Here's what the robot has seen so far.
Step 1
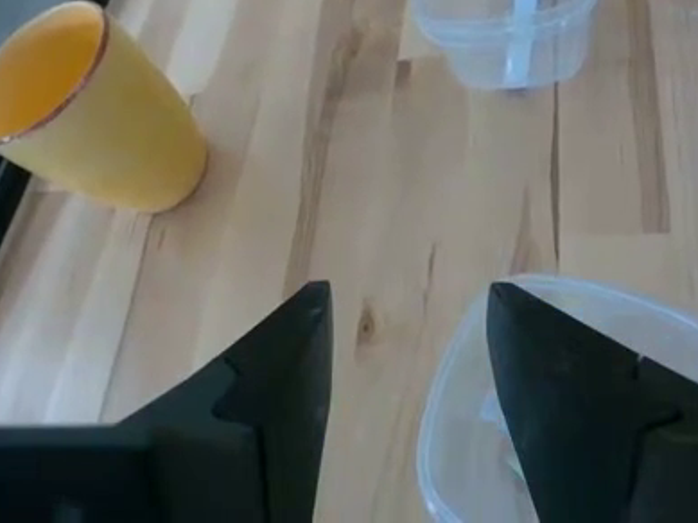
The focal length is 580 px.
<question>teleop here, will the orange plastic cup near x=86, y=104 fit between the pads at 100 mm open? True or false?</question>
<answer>True.</answer>
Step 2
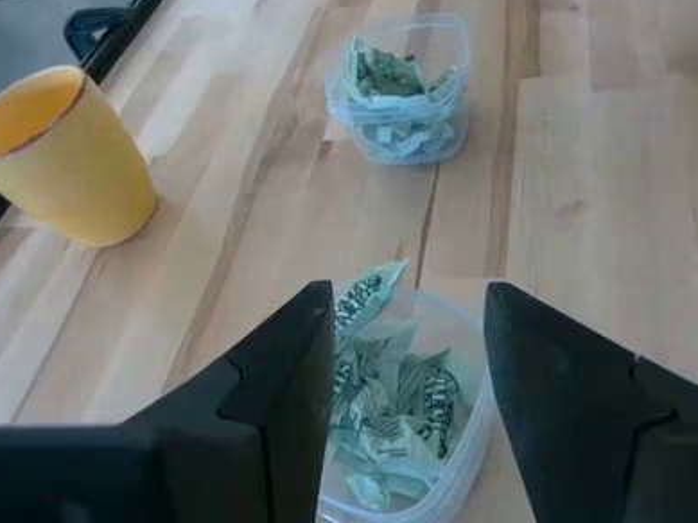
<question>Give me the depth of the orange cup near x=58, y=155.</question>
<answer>It's roughly 331 mm from the lens.</answer>
